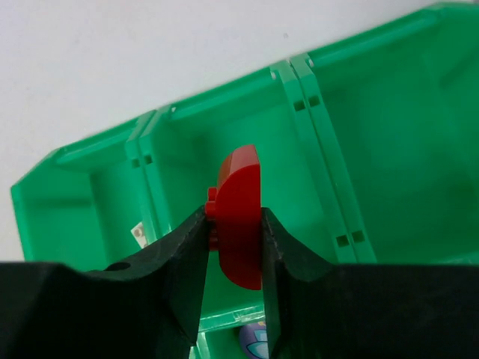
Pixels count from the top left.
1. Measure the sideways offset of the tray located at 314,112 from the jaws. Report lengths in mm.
48 mm right
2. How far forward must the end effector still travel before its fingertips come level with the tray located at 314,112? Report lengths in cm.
6.9 cm
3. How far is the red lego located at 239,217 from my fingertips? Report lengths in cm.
2.1 cm
